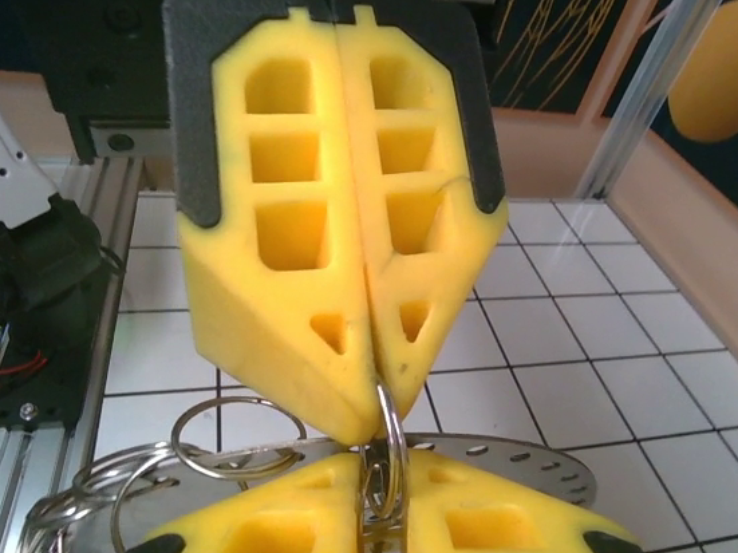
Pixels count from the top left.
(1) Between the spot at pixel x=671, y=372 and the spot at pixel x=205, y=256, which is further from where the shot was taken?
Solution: The spot at pixel x=671, y=372
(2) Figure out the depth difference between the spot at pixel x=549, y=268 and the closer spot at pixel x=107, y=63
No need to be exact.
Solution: 60 centimetres
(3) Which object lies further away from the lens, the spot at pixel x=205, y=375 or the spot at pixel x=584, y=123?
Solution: The spot at pixel x=584, y=123
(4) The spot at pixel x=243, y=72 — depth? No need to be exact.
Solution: 8 centimetres
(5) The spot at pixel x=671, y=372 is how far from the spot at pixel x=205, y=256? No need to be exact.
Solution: 65 centimetres
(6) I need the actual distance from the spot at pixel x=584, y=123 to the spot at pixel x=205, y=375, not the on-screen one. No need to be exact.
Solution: 69 centimetres
